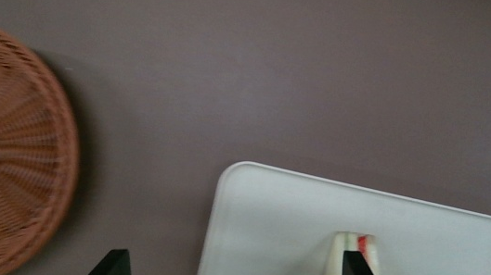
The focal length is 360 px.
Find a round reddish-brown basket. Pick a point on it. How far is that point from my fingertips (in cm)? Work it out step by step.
Where the fingertips would meet: pixel (239, 256), depth: about 16.3 cm
Round reddish-brown basket: pixel (20, 126), depth: about 42.3 cm
Ahead = object depth - fingertip depth = 42.3 - 16.3 = 26.0 cm
Right of the fingertips: about -27.8 cm
Down from the fingertips: about -7.0 cm
Distance = sqrt(ahead^2 + right^2 + down^2) = sqrt(26.0^2 + (-27.8)^2 + (-7.0)^2) = 38.7 cm
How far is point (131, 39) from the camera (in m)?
0.439
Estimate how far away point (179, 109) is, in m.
0.440
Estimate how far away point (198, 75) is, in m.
0.441
